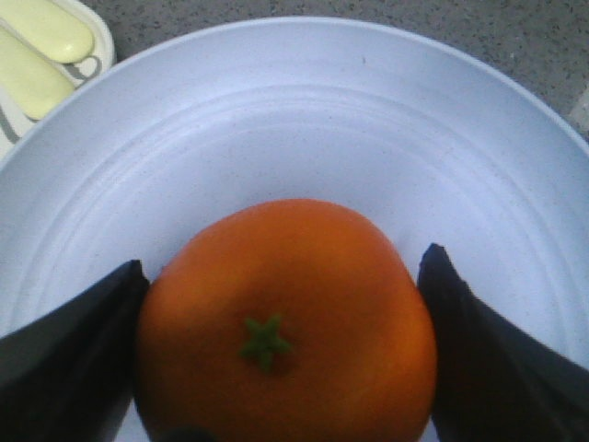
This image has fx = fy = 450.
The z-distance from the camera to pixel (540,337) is 15 centimeters.
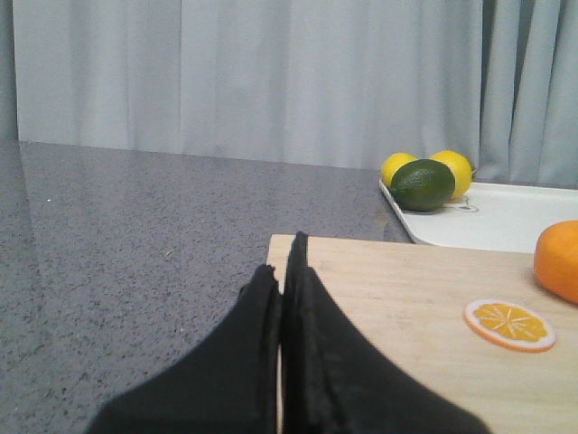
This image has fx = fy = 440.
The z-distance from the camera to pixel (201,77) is 74 centimeters.
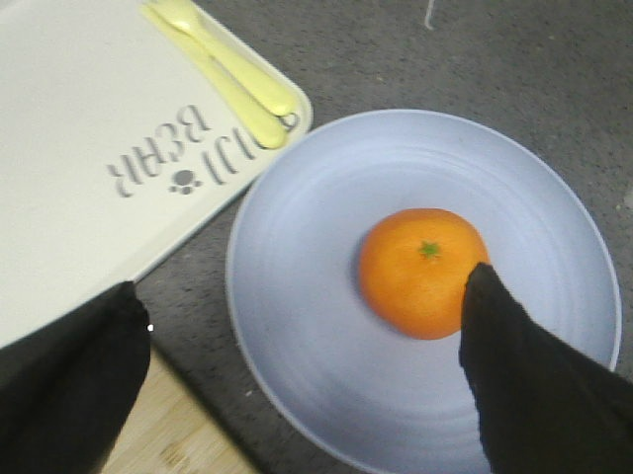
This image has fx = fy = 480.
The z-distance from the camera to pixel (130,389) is 10 centimeters.
